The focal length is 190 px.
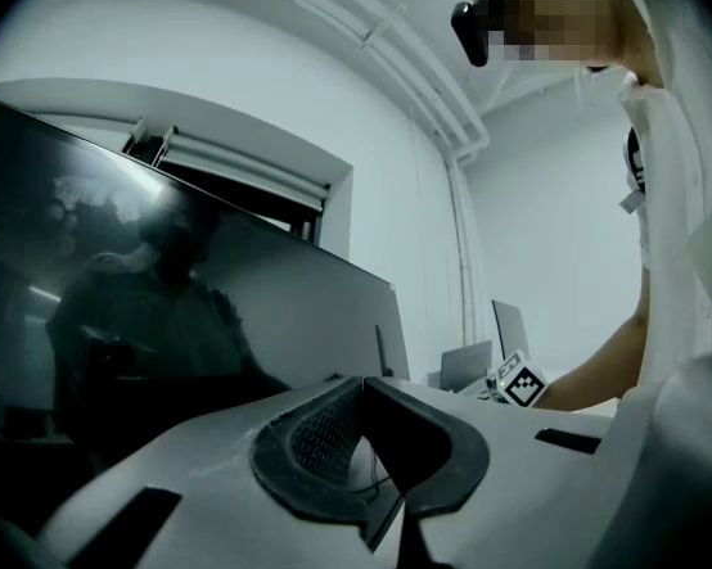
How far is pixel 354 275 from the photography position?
255 millimetres

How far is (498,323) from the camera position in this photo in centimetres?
56.2

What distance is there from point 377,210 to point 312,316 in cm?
74.0

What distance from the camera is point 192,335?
0.086 meters

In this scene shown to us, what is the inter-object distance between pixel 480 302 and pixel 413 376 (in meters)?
0.883

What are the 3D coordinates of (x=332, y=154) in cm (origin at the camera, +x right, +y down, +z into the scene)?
(-9.5, -51.5, 68.3)

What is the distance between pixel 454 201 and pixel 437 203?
381mm

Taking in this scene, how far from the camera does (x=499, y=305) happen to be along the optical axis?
621 millimetres

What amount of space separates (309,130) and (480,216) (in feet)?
5.294

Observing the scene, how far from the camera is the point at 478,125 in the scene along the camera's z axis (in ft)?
4.004

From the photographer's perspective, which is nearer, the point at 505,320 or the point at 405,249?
the point at 505,320

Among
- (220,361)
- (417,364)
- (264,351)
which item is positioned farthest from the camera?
(417,364)

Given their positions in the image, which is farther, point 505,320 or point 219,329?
point 505,320

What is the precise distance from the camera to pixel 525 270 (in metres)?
1.226

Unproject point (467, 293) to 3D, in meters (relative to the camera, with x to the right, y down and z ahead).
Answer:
(0.829, 0.068, 1.333)

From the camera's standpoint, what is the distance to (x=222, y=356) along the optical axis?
0.319ft

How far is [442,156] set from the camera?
162.5 centimetres

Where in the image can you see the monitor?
(136, 303)
